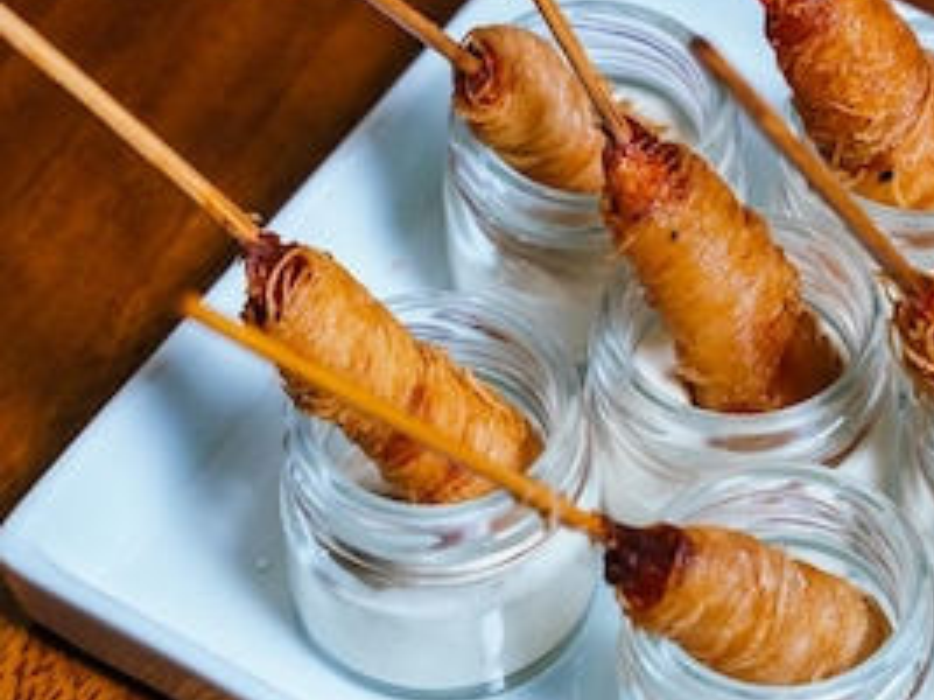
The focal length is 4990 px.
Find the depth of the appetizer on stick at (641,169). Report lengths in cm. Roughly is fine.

Around 79 centimetres

